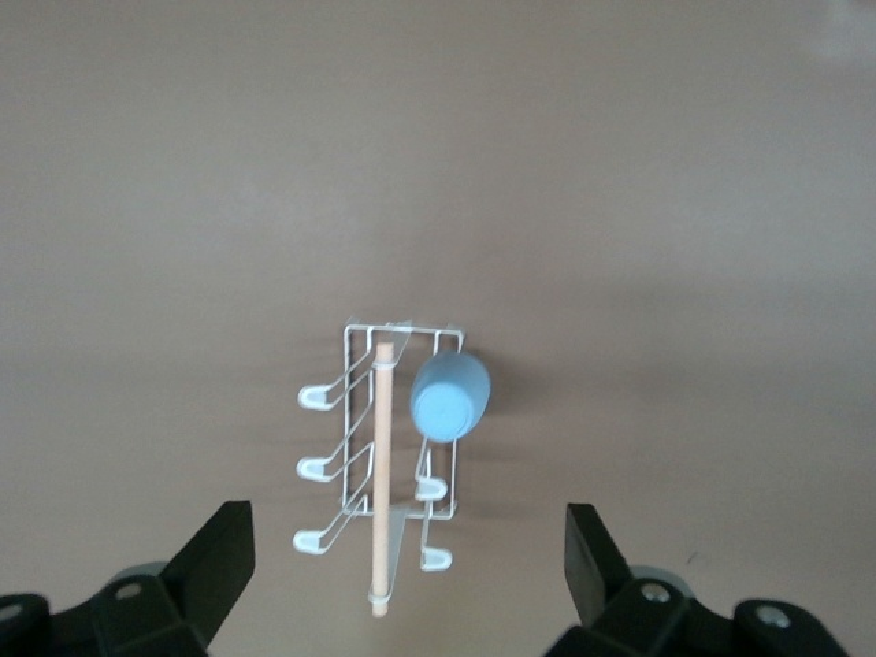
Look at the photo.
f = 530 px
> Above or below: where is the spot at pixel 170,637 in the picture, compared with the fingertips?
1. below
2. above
1
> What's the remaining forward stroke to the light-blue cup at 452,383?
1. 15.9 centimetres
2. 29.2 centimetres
2
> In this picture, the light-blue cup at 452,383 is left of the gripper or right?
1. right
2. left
1
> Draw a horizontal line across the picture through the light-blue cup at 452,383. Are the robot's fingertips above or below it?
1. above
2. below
2
